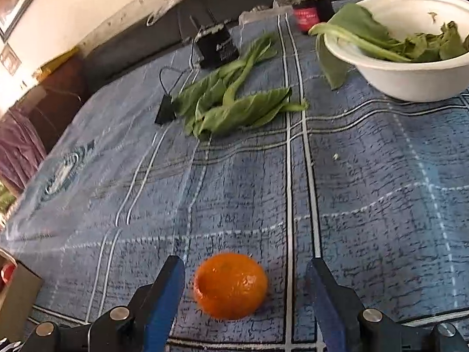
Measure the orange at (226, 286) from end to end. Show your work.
True size: about 3.6 cm
Opposite edges: (193, 286), (267, 286)
Apparent size = 267 - 193 = 74 px
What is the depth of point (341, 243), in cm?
13.1
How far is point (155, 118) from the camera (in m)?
0.330
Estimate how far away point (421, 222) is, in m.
0.114
